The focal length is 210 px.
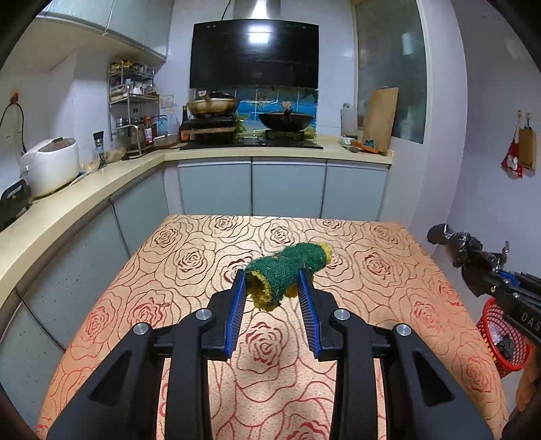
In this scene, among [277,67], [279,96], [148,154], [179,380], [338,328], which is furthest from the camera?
[279,96]

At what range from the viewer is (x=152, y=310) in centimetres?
25.8

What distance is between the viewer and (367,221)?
51.5 cm

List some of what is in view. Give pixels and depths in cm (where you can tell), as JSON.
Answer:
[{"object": "rice cooker", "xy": [49, 166]}, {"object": "rose-patterned table", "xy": [189, 261], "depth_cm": 36.7}, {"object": "bag", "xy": [467, 250]}]

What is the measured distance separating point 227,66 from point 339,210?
114.1 centimetres

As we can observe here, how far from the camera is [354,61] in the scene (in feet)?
3.677

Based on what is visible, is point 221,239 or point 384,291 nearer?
point 384,291

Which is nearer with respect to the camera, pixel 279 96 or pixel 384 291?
pixel 384 291

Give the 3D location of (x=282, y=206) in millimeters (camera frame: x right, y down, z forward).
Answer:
(62, -95, 1053)

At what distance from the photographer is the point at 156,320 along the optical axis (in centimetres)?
24.3

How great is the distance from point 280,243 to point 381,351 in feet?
1.219

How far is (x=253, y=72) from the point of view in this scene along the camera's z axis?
1.084 meters

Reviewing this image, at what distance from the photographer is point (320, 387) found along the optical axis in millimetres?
175

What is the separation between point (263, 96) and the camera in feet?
4.120

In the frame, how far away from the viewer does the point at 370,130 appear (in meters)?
1.069

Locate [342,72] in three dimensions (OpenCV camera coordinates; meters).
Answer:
(0.537, -1.130, 1.171)

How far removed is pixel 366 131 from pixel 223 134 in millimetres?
863

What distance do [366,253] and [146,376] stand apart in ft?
1.401
